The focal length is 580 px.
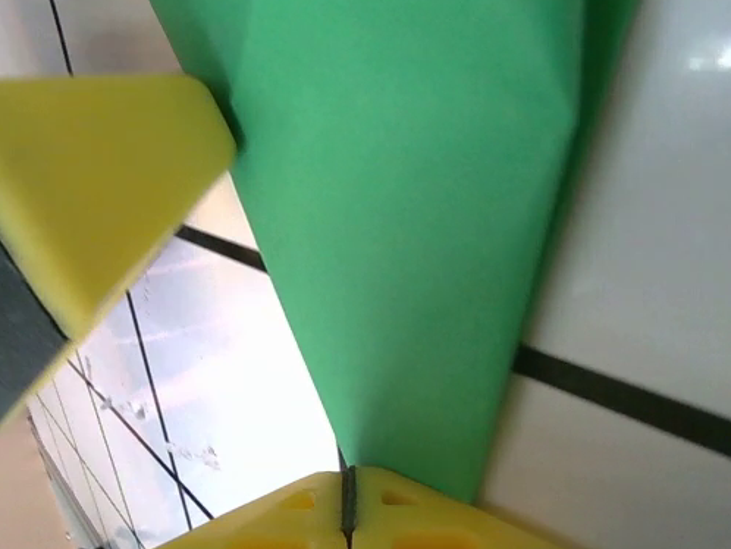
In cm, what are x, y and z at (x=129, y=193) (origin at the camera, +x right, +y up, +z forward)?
(-3.2, 1.1, 7.7)

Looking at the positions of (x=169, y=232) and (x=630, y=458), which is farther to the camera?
(x=169, y=232)

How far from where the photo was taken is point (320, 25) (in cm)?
7.1

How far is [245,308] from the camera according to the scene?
0.114 m

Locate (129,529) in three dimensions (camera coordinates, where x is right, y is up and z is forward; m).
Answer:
(-0.134, -0.145, 0.318)

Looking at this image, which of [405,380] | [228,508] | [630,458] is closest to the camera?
[630,458]

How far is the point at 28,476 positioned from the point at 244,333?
630mm

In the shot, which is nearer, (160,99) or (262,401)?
(160,99)

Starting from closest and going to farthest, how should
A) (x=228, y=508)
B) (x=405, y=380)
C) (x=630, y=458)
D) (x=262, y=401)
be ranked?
(x=630, y=458) → (x=405, y=380) → (x=262, y=401) → (x=228, y=508)

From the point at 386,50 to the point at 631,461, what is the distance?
50 mm

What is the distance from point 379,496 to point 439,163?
4.6 centimetres

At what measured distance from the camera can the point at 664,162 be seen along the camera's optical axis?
48mm

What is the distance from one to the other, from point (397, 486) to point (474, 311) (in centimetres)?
3.1

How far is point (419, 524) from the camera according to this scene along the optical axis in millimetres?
71

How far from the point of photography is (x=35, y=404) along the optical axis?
48.4cm

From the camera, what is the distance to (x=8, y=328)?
72 mm

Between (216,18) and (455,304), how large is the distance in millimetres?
57

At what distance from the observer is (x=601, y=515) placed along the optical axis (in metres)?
0.064

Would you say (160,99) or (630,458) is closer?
(630,458)

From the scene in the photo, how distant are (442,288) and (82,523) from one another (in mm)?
556

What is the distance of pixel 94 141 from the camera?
7.5cm

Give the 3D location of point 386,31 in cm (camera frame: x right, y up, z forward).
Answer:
(0.2, 2.6, 6.4)

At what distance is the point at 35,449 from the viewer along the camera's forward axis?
0.603 metres
